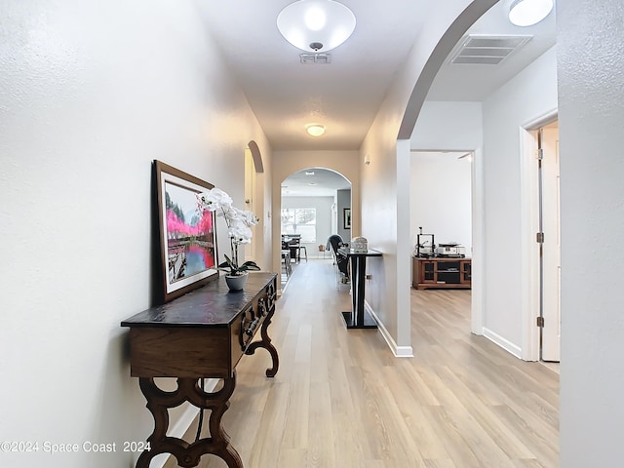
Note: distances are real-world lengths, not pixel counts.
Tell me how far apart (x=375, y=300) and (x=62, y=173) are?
12.4 ft

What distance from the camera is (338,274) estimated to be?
8312 mm

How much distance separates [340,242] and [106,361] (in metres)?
7.53

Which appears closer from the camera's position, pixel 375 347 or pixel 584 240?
pixel 584 240

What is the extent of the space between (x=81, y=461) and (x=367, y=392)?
172 centimetres

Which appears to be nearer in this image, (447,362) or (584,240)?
(584,240)

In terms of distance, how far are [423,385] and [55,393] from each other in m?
2.24

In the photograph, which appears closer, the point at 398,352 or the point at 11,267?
the point at 11,267

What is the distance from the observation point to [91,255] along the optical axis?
112 cm

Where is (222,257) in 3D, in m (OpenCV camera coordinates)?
(-0.71, 0.19, 2.72)

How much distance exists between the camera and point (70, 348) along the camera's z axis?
1.02 meters

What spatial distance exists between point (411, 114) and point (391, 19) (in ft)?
2.50

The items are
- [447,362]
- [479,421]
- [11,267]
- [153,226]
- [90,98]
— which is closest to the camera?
[11,267]

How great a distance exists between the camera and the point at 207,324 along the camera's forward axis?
1224 millimetres

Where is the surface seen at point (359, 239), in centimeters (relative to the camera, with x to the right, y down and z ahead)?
(59, 7, 428)

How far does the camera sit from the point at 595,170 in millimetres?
874

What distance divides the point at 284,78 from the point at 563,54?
2.51 meters

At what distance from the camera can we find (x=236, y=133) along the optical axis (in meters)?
3.19

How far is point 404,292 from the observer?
3100 millimetres

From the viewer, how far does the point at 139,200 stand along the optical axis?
1.43 m

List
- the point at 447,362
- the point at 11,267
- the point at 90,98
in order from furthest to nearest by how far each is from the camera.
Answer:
the point at 447,362
the point at 90,98
the point at 11,267

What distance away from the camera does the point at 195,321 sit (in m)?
1.25

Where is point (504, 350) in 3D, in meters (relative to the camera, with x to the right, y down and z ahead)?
(1.82, 1.10, 3.22)
